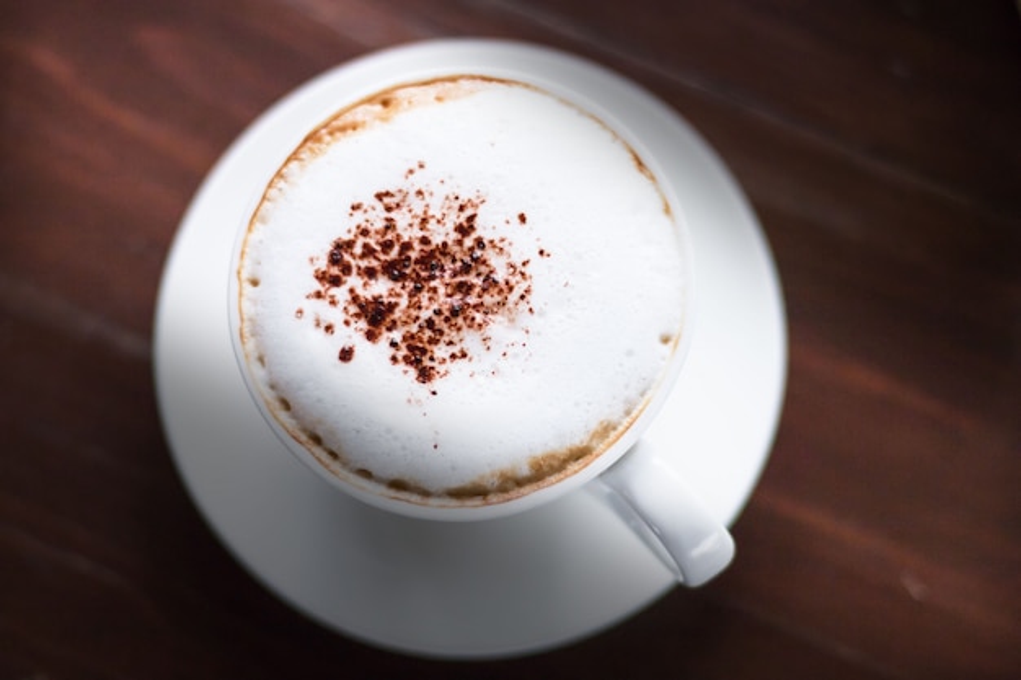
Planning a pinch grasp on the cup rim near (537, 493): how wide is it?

approximately 3.6 inches

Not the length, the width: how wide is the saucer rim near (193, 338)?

approximately 6.0 inches

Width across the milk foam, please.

approximately 3.6 inches

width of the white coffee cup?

approximately 3.5 inches

